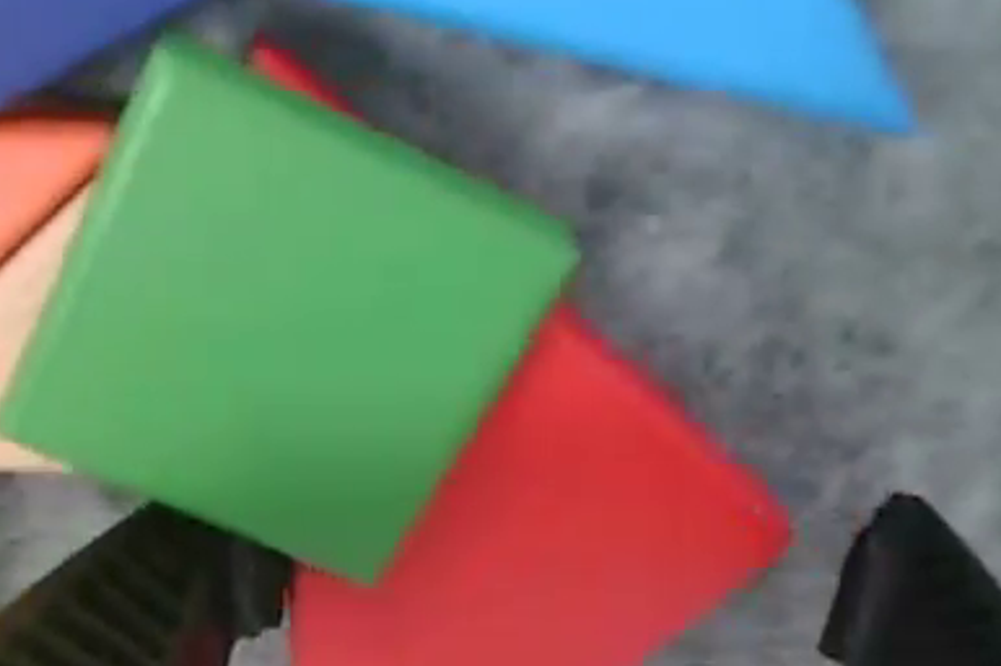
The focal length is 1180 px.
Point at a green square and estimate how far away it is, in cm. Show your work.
Location: (296, 304)
Edges: (82, 231), (477, 421)
Size in pixels = √((477 - 82)² + (421 - 231)²) = 438 px
True size ≈ 3.4 cm
Depth = focal length × true size / size in pixels = 1180 × 3.4 / 438 = 9.2 cm
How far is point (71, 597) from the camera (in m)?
0.100
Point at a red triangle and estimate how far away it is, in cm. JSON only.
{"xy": [592, 524], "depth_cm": 11.0}
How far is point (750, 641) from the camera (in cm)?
12.7
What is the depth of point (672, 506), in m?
0.109
